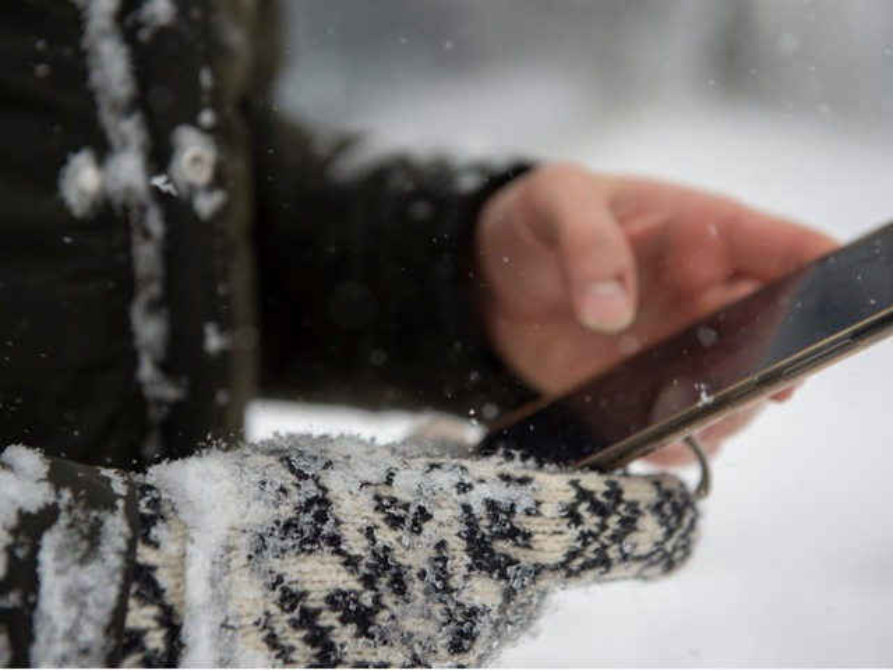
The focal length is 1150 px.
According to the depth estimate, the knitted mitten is 35 centimeters from the camera.
